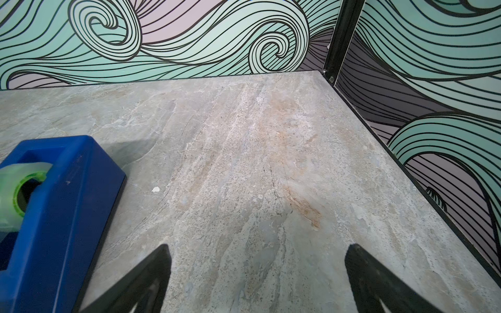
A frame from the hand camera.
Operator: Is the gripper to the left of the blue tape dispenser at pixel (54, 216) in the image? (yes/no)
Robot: No.
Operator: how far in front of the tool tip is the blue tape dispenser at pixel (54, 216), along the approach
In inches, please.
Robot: 1.3 in.
